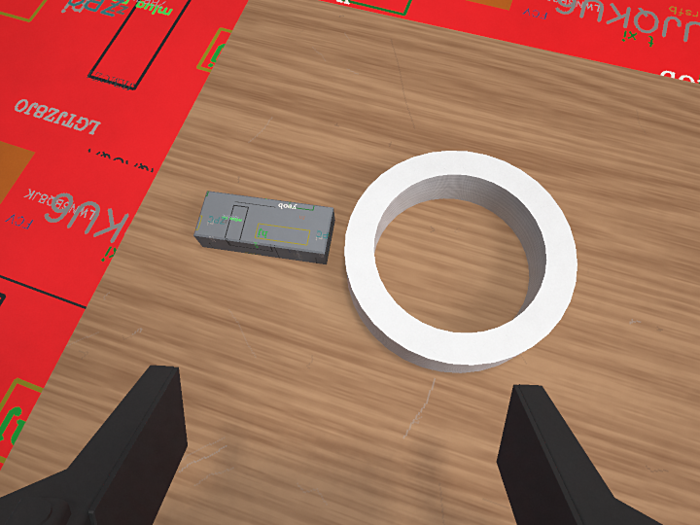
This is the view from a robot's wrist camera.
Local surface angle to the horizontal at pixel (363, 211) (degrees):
0
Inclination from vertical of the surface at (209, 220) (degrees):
90
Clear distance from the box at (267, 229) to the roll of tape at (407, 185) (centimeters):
0.9
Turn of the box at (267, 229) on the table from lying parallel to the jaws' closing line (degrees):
6
